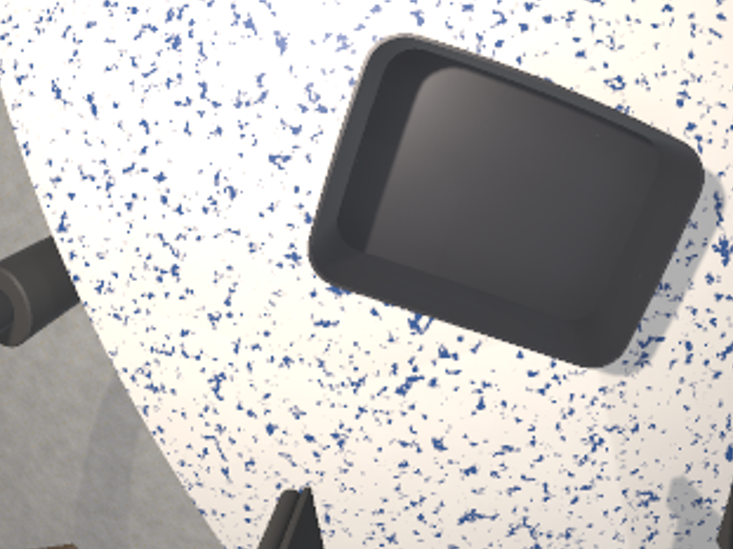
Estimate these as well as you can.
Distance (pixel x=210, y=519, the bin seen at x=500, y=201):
46.4 cm
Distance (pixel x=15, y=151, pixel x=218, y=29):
129.0 cm
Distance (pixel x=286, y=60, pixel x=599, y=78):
24.3 cm
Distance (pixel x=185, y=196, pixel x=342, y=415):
24.6 cm
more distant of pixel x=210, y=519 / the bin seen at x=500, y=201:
Pixel x=210, y=519
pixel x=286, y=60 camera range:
43.4 cm
